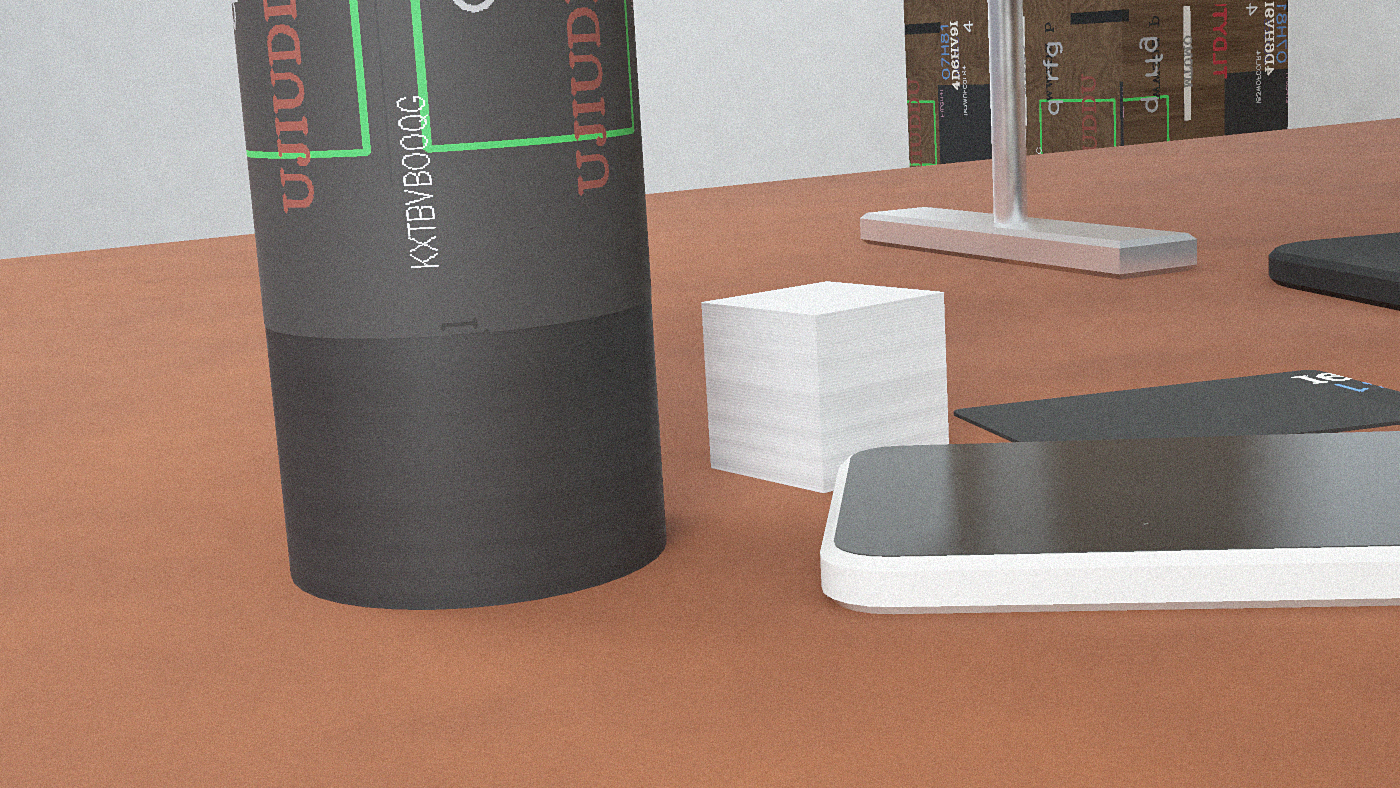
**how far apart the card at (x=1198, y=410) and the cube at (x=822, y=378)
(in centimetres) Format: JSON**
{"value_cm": 9.3}

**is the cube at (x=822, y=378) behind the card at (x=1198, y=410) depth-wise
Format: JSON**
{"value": false}

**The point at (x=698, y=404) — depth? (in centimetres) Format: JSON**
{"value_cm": 40.8}

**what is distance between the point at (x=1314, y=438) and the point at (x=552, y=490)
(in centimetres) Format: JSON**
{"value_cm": 12.9}

